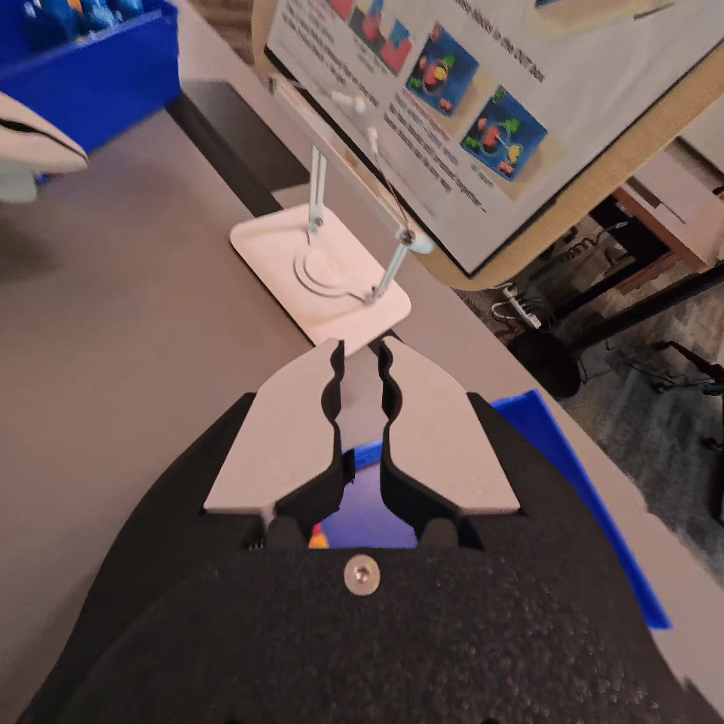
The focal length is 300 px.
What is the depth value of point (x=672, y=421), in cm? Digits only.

168.9

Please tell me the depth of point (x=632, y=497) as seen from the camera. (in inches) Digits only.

17.1

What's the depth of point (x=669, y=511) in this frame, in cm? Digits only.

139.2

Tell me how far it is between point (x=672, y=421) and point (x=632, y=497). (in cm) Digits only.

184.1

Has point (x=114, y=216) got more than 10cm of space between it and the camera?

yes

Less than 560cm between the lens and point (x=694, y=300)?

yes

